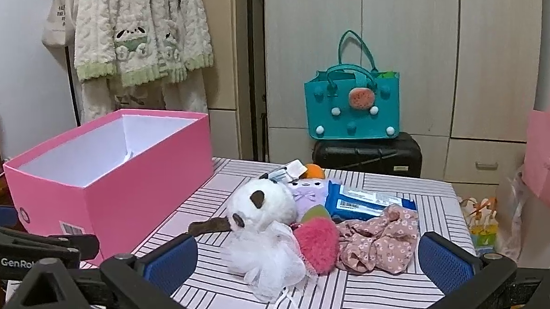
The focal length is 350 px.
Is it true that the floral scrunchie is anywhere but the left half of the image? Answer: Yes.
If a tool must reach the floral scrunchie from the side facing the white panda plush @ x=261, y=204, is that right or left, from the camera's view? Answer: Left.
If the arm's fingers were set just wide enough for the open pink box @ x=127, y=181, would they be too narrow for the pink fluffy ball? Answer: No.
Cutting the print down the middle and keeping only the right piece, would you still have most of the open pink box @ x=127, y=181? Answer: No.
